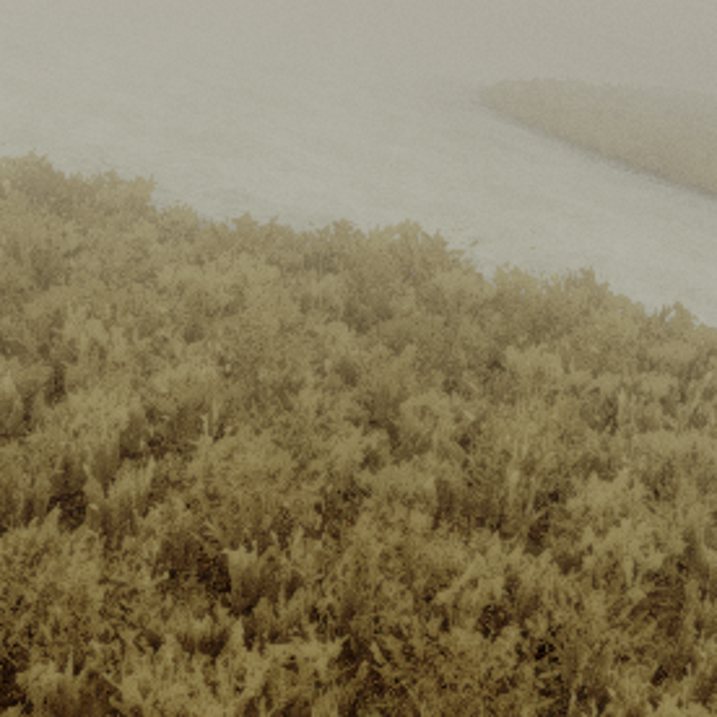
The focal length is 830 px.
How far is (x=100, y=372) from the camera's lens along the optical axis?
6120mm

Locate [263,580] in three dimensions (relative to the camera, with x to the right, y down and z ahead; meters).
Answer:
(-0.44, 1.10, 4.74)

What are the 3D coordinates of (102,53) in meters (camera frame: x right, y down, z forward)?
(-6.35, -7.82, 21.60)

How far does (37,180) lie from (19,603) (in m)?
5.49

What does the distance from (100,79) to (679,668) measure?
17586mm

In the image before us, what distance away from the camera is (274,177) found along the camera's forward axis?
13.5 m

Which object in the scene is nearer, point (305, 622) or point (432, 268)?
point (305, 622)

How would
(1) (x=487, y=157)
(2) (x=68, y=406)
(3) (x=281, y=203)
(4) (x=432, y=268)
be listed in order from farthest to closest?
(1) (x=487, y=157) > (3) (x=281, y=203) > (4) (x=432, y=268) > (2) (x=68, y=406)

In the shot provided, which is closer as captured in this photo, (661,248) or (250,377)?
(250,377)

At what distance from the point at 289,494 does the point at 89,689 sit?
127 cm

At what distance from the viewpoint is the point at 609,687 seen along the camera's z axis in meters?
4.16

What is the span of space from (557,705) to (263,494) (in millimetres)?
1839

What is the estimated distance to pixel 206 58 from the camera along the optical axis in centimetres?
2378

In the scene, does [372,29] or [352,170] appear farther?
[372,29]

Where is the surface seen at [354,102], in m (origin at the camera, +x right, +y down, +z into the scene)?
(-0.09, -6.68, 21.20)

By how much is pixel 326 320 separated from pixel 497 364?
1.66 m

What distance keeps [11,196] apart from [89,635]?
5.59 metres

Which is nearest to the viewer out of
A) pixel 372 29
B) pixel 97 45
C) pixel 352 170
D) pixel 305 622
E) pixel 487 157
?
pixel 305 622

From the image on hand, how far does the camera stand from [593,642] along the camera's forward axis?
4369mm

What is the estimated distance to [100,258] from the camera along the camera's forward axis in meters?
7.60

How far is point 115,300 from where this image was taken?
21.0 ft

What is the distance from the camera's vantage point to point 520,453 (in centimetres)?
544
